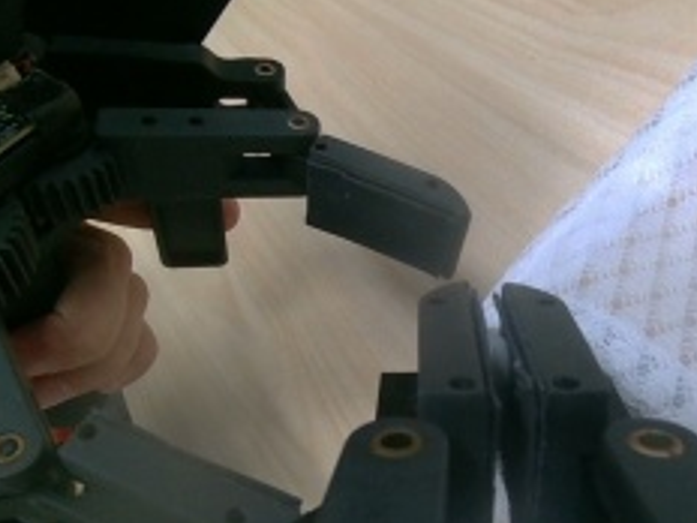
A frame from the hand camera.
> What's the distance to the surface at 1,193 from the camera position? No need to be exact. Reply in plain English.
I'd estimate 0.14 metres.
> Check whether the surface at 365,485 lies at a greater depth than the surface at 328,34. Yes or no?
no
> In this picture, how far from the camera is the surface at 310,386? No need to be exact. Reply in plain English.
That's 0.22 metres.
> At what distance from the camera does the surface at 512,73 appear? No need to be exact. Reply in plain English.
Roughly 0.21 metres from the viewpoint.
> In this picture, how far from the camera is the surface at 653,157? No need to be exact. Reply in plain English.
0.15 metres.
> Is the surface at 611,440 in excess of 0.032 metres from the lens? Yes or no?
yes
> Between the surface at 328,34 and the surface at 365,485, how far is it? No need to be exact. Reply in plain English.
About 0.26 metres.
